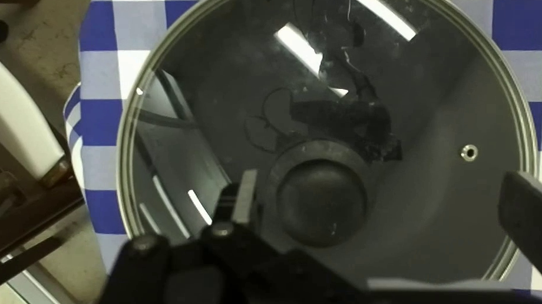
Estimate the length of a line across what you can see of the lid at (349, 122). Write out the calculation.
Physical span: about 22.7 cm
Opposite edges: (140, 77), (535, 162)
Span in pixels = sqrt((535 - 140)^2 + (162 - 77)^2) = 404 px
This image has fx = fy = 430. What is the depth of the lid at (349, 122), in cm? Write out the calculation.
Depth = focal length * physical span / span in pixels = 430 * 22.7 / 404 = 24.2 cm
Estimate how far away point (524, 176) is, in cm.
14.9
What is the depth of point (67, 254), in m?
1.216
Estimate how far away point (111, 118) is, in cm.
36.8
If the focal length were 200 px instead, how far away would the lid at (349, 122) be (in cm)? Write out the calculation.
Depth = focal length * physical span / span in pixels = 200 * 22.7 / 404 = 11.2 cm
